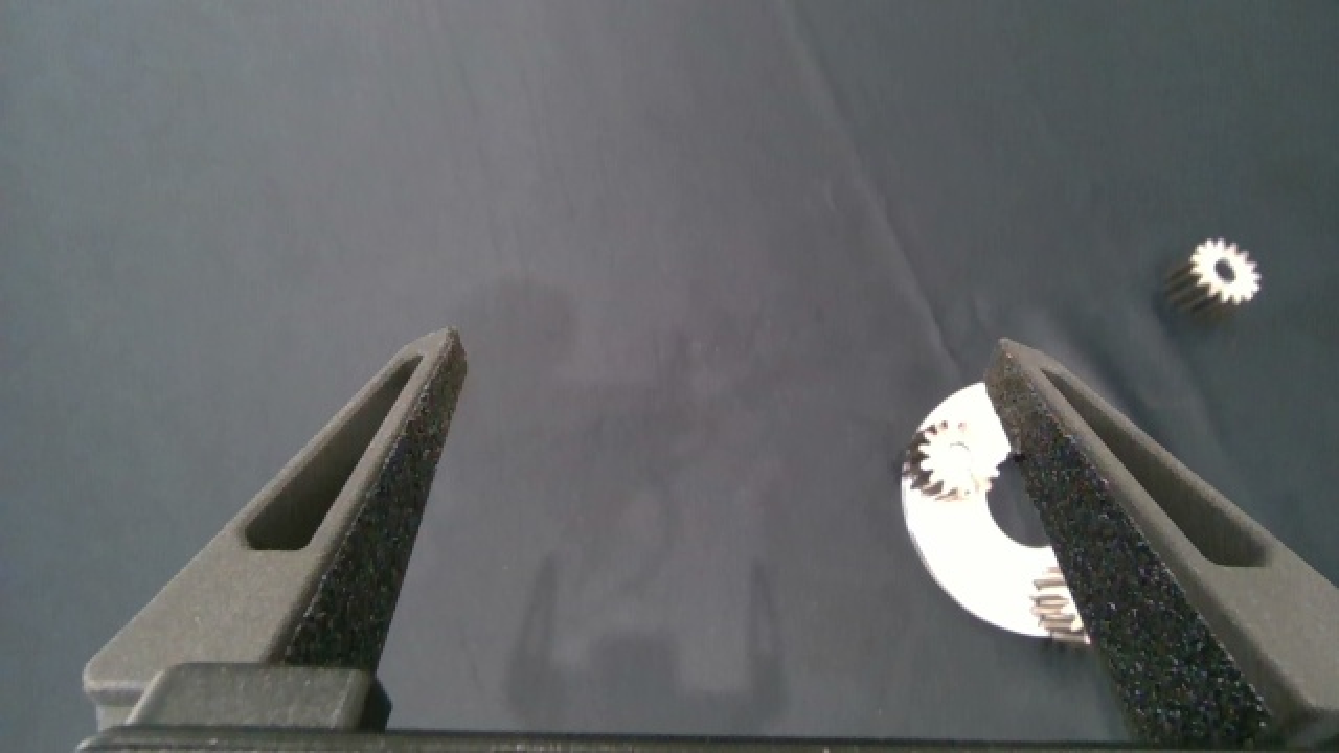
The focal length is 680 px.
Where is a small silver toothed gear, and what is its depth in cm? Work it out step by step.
Location: (1216, 281)
Edges: (1187, 310), (1246, 251)
Apparent size = √((1246 − 1187)² + (310 − 251)²) = 83 px
True size ≈ 5.0 cm
Depth = focal length × true size / apparent size = 680 × 5.0 / 83 = 41.0 cm
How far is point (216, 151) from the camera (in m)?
0.405
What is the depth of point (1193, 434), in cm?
39.4
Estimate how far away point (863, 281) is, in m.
0.411
